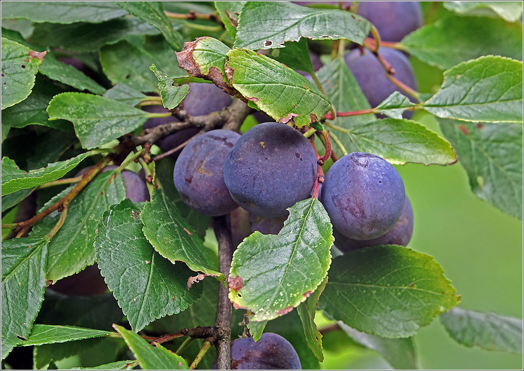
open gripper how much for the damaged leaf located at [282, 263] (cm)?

2.8 centimetres.

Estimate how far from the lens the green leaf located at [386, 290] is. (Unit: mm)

241 millimetres.

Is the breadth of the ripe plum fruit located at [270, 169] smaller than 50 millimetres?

Yep.

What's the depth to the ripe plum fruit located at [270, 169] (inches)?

8.0 inches.

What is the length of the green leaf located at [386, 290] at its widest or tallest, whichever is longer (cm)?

5.3 centimetres.

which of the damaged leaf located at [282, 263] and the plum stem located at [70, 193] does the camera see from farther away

The plum stem.

